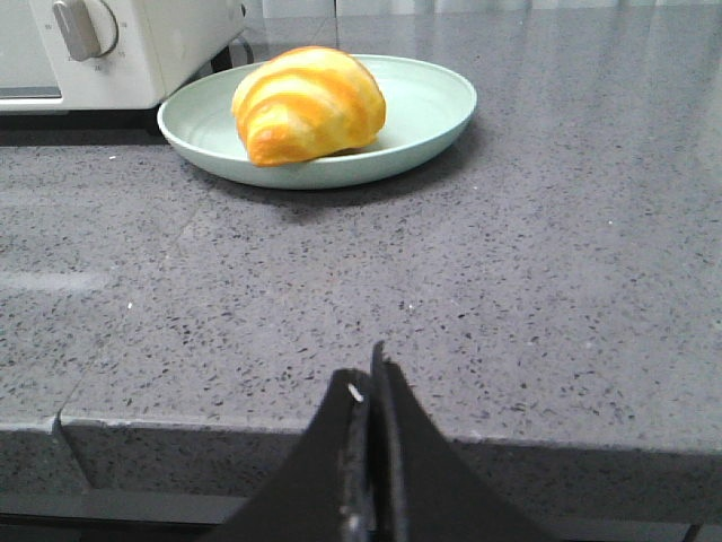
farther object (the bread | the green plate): The green plate.
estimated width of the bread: 7.8 centimetres.
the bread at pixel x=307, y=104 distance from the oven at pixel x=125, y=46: 13.9 centimetres.
